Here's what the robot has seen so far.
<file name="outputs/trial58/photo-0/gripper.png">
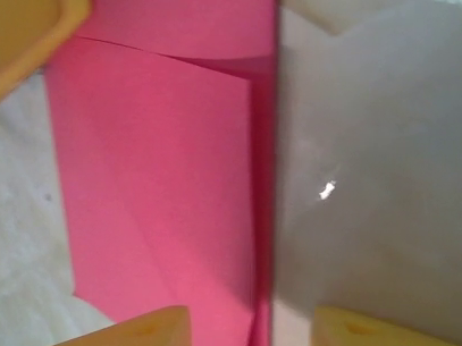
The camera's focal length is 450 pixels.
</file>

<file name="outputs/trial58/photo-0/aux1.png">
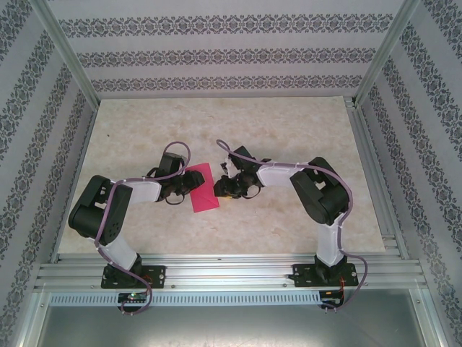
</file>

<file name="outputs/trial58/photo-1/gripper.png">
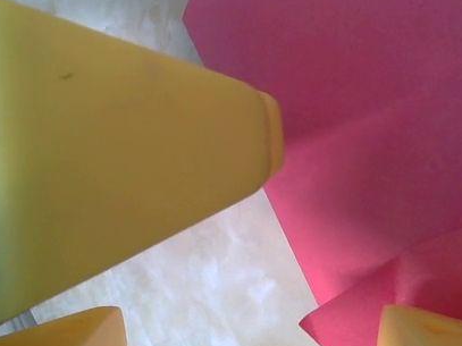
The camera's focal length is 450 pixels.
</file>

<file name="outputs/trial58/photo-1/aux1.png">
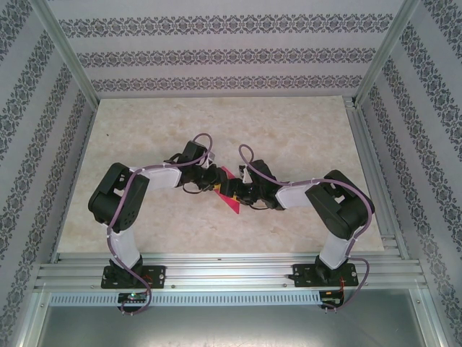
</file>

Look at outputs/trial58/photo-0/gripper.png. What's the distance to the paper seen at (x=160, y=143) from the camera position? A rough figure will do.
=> The paper seen at (x=160, y=143) sits about 11 centimeters away.
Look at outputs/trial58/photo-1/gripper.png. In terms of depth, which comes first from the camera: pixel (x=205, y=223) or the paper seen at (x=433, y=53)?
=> The paper seen at (x=433, y=53), I think.
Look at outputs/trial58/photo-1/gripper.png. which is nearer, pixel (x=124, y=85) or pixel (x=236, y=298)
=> It's pixel (x=124, y=85).
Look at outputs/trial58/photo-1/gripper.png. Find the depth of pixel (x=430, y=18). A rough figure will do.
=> The camera is 9 centimeters from pixel (x=430, y=18).
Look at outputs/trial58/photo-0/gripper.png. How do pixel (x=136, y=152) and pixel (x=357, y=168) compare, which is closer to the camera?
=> Looks like pixel (x=357, y=168).
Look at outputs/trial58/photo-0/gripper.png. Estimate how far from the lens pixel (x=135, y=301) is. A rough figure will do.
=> Roughly 15 centimeters from the viewpoint.
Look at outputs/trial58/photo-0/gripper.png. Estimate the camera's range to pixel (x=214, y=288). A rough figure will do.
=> Pixel (x=214, y=288) sits about 11 centimeters away.
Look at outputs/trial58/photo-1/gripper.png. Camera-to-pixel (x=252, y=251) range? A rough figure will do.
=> 14 centimeters, roughly.
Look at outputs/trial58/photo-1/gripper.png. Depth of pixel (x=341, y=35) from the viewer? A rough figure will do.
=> I'd say 10 centimeters.
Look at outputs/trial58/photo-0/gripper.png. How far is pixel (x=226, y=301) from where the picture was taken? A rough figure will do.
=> About 11 centimeters.
